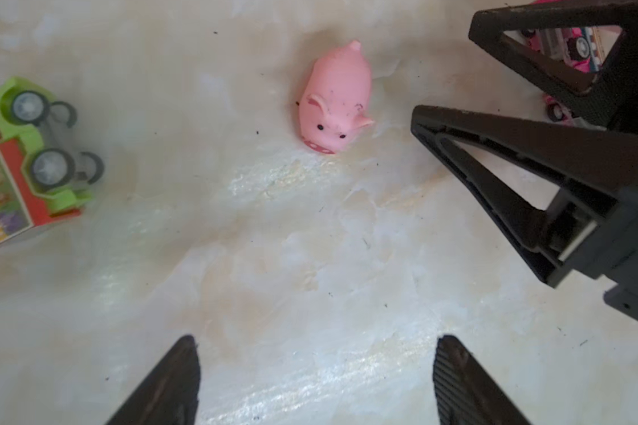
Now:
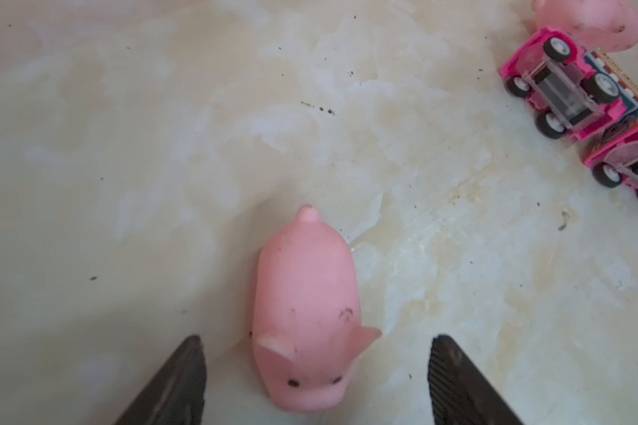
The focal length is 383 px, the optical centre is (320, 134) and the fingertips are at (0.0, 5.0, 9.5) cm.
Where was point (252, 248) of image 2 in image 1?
[310, 57]
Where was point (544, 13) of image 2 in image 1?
out of view
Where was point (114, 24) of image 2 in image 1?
out of view
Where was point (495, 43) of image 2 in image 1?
out of view
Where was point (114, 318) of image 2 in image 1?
[223, 60]
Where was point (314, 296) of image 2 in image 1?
[346, 89]
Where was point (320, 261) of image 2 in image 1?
[355, 73]
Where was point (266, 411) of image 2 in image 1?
[295, 143]
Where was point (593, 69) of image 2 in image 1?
[580, 33]
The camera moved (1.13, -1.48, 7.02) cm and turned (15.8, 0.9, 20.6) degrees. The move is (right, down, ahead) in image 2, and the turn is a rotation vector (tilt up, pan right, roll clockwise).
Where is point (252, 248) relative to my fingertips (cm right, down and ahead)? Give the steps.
Same point in image 1: (310, 57)
Lens distortion: small, but non-square pixels can throw off triangulation
Depth by eye ≈ 12.9 cm
Right of the camera ≈ -2.3 cm
Down from the camera ≈ 3.6 cm
From the fingertips = (right, down, depth) - fingertips = (-2.3, 3.6, 12.9) - (0.0, 5.0, 9.5) = (-2.3, -1.4, 3.4) cm
Would the fingertips close on that exact spot? no
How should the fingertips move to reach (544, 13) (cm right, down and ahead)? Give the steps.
Same point in image 1: out of view, so can't triangulate
Depth by eye ≈ 19.2 cm
Right of the camera ≈ 11.3 cm
Down from the camera ≈ -5.7 cm
From the fingertips = (right, down, depth) - fingertips = (11.3, -5.7, 19.2) - (0.0, 5.0, 9.5) = (11.3, -10.7, 9.7) cm
Would the fingertips close on that exact spot? no
